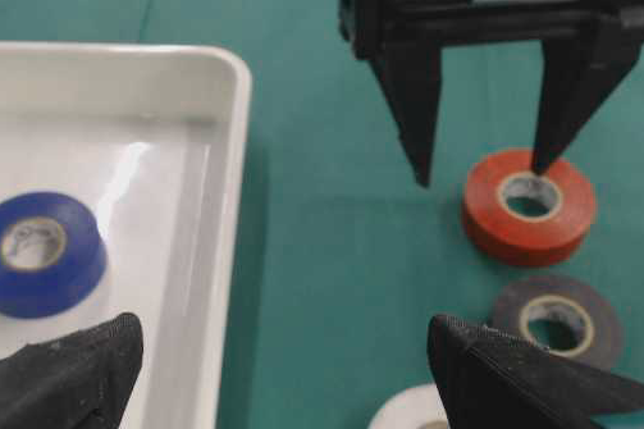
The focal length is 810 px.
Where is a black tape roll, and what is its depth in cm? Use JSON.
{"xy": [560, 300], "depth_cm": 43.4}
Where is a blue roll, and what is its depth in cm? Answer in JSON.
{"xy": [33, 251], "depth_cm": 46.7}
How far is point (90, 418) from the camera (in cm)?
14.2
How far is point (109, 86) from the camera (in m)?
0.528
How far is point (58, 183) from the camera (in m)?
0.510
